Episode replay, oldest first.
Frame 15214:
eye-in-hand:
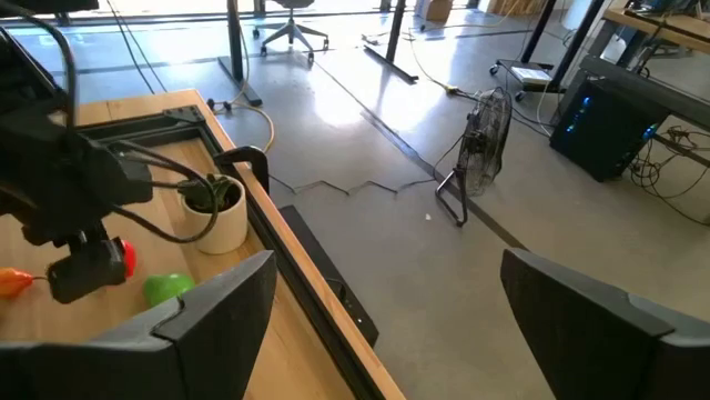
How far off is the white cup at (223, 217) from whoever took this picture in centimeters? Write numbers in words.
forty-three centimetres

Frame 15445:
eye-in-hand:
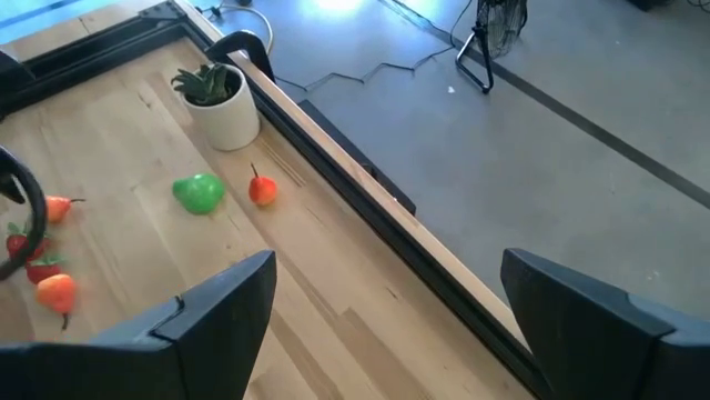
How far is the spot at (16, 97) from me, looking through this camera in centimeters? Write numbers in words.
fifty centimetres

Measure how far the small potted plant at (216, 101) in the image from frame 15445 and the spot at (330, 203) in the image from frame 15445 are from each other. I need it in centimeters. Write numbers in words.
eighteen centimetres

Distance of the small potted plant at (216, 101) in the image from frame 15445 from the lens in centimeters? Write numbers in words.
forty-one centimetres

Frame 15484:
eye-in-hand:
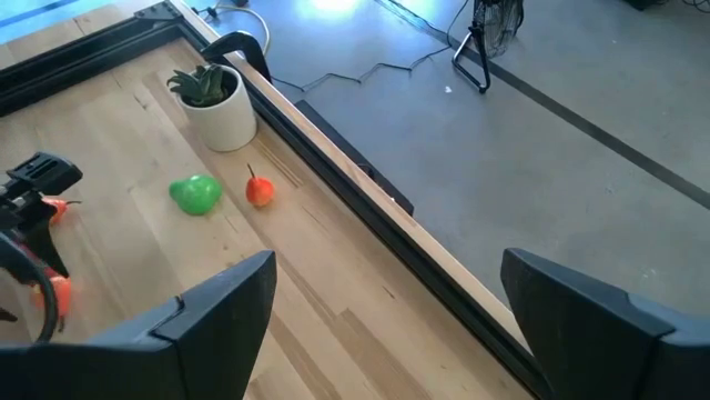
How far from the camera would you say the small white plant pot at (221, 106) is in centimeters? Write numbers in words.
forty centimetres

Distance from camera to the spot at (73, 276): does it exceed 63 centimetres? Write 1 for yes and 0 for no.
0

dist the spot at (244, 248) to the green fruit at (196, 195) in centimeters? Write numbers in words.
eight centimetres

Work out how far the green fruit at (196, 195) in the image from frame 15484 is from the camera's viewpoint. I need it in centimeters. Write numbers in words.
forty centimetres

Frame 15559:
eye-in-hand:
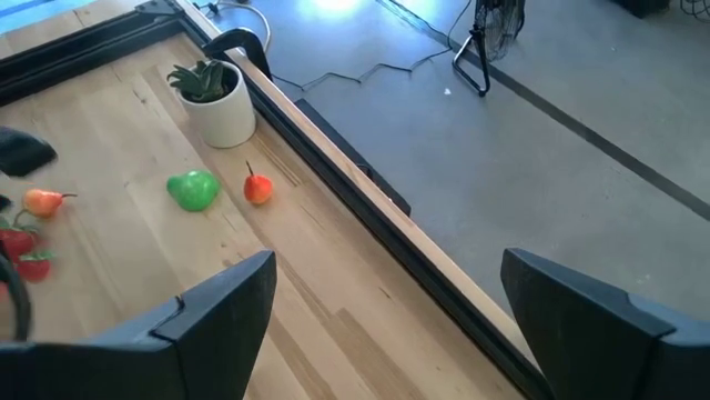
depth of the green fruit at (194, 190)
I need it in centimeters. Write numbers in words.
forty centimetres

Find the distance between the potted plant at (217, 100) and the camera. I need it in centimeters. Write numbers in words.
thirty-nine centimetres

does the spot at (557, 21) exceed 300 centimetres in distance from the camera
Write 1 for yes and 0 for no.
0

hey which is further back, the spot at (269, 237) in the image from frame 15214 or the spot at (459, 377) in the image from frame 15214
the spot at (459, 377) in the image from frame 15214

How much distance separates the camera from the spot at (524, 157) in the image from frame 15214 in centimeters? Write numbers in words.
two hundred forty-four centimetres

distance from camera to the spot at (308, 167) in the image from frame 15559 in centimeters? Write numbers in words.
forty-three centimetres

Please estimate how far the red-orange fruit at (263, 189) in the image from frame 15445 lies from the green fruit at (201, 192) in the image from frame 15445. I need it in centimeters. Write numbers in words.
seven centimetres

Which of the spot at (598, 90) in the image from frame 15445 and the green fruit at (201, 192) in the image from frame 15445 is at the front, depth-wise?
the green fruit at (201, 192) in the image from frame 15445

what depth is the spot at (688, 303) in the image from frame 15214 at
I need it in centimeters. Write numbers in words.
one hundred sixty-eight centimetres

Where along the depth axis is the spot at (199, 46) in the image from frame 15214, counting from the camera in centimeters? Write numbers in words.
two hundred ninety-seven centimetres

